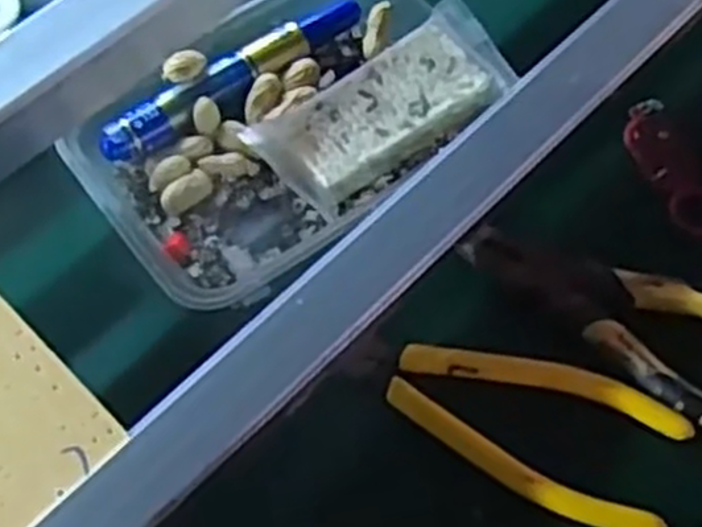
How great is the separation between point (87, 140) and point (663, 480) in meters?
0.260

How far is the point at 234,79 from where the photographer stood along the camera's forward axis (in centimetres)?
42.1

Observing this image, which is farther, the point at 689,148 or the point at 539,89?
the point at 689,148

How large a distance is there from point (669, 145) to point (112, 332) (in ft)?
0.814

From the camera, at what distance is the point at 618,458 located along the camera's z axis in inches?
14.49

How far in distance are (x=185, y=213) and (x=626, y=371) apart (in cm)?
18.3

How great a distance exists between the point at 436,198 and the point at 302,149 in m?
0.076

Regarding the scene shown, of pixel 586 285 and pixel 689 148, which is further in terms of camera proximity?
pixel 689 148

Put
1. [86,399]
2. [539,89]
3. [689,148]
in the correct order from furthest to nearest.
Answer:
[689,148]
[539,89]
[86,399]

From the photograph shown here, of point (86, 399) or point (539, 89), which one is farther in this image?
point (539, 89)

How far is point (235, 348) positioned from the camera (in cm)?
31.0

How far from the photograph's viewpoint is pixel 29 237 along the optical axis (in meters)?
0.423

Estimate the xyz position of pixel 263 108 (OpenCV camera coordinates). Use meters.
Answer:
(-0.037, -0.066, 0.421)

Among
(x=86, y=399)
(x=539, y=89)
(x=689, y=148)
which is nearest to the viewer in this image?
(x=86, y=399)

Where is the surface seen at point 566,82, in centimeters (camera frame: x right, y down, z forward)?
(8.0, -6.7, 37.0)

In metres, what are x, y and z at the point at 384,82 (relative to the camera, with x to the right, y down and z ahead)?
(0.014, -0.074, 0.405)

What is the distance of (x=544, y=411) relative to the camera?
0.373 metres

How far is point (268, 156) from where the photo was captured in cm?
40.2

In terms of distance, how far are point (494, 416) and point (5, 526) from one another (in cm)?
17.6

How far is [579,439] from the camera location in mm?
371

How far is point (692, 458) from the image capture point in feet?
1.204

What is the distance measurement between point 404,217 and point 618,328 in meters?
0.100

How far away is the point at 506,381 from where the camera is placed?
0.375m
